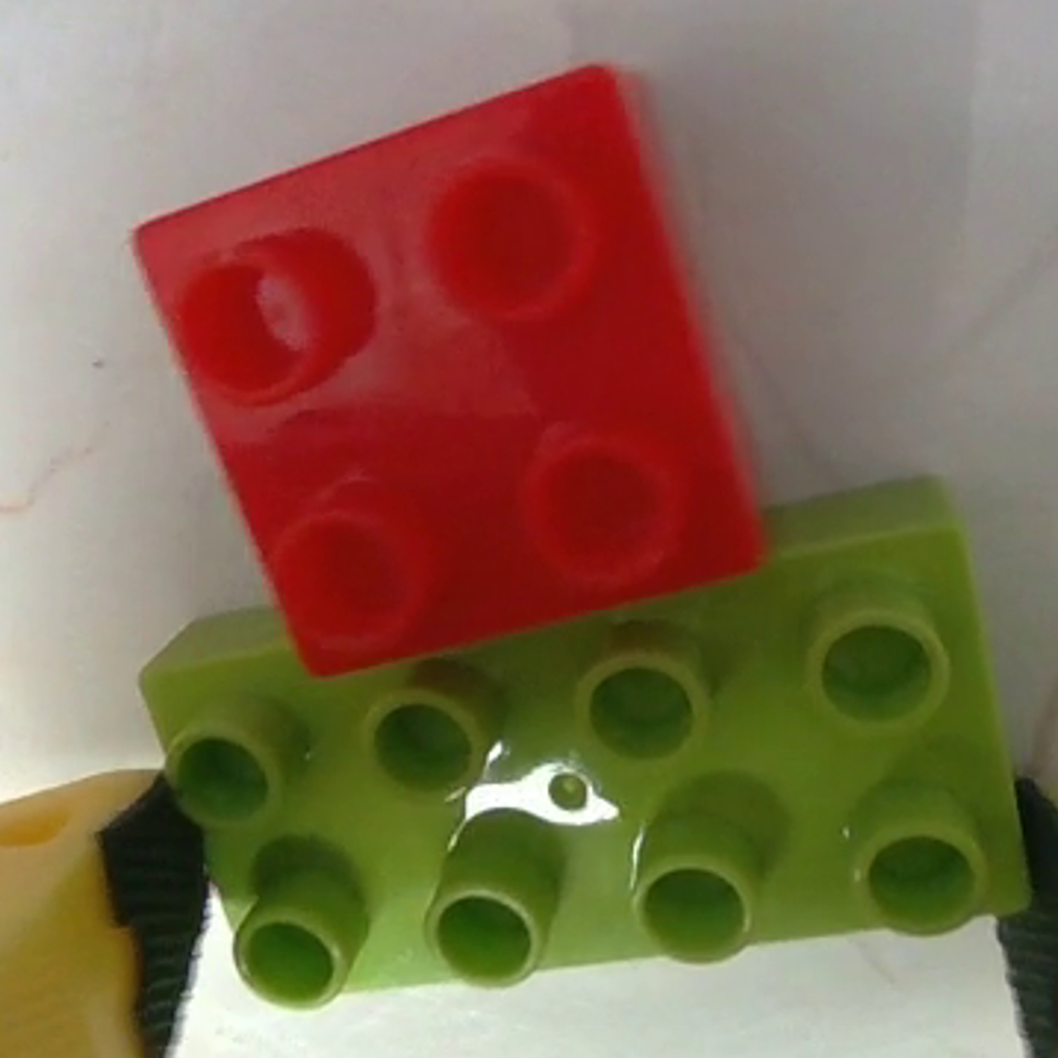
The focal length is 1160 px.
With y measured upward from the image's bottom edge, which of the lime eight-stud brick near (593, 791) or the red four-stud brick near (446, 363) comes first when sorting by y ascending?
the lime eight-stud brick
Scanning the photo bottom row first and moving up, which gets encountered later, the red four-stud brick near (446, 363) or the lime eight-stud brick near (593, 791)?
the red four-stud brick
